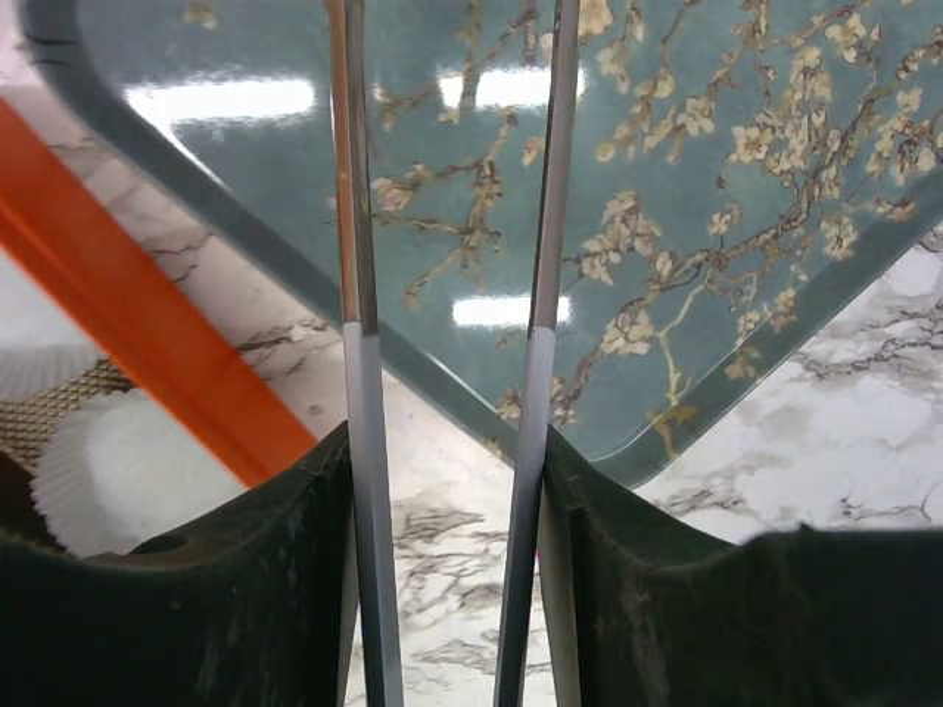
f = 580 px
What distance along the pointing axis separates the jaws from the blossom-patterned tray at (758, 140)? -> ~13.8 centimetres
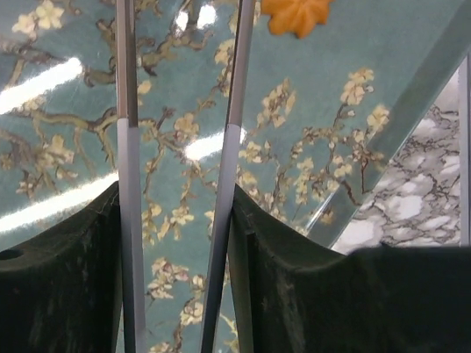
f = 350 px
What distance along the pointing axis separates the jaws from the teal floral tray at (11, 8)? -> ~9.6 centimetres
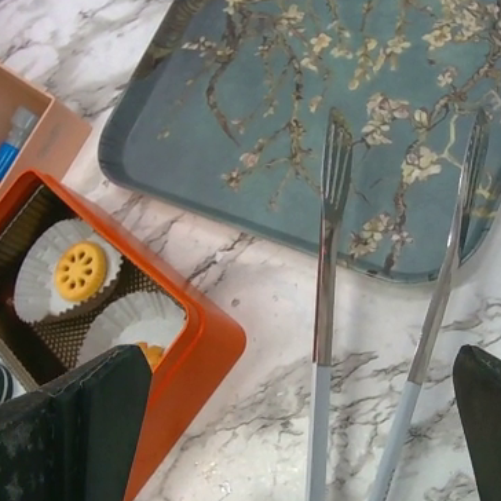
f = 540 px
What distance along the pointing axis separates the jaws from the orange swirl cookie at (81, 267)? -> ~18.4 centimetres
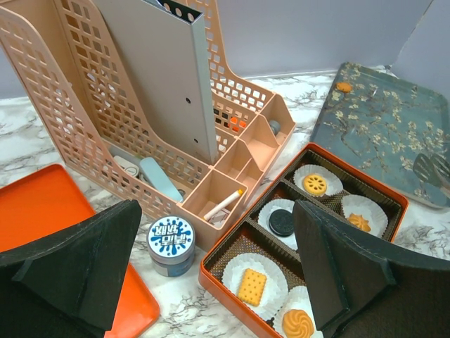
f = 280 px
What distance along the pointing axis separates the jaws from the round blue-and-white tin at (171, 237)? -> ~8.6 centimetres
